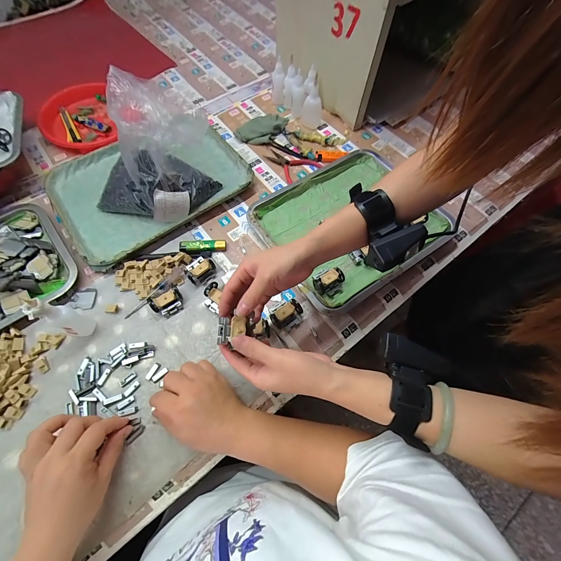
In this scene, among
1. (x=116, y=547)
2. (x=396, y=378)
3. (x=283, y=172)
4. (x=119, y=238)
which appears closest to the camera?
(x=396, y=378)

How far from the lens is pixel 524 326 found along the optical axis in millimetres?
152

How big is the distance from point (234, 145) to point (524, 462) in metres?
0.663

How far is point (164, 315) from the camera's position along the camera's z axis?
429 millimetres

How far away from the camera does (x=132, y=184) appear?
0.476 metres

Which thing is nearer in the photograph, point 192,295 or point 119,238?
point 192,295

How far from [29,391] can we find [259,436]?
33.9 cm

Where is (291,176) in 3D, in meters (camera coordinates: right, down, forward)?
(0.022, -0.220, 0.575)

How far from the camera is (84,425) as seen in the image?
32.3 centimetres

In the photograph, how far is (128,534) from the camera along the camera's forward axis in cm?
33.0

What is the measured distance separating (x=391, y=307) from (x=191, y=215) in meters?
0.387

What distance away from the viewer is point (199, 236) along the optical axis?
502 millimetres

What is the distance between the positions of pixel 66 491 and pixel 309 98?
746 mm

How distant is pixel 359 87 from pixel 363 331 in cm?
48.7

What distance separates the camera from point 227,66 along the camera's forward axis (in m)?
0.750

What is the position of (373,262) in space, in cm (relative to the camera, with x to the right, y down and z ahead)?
(10.7, -2.0, 31.3)

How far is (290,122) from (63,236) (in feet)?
1.750

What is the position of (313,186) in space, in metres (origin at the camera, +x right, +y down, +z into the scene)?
(0.067, -0.191, 0.551)

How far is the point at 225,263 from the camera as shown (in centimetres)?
48.1

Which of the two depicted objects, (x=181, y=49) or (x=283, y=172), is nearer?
(x=283, y=172)

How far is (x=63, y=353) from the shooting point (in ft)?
1.340

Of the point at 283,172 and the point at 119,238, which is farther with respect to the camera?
the point at 283,172

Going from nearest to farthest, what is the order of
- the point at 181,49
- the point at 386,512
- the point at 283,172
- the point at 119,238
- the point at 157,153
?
the point at 386,512, the point at 157,153, the point at 119,238, the point at 283,172, the point at 181,49
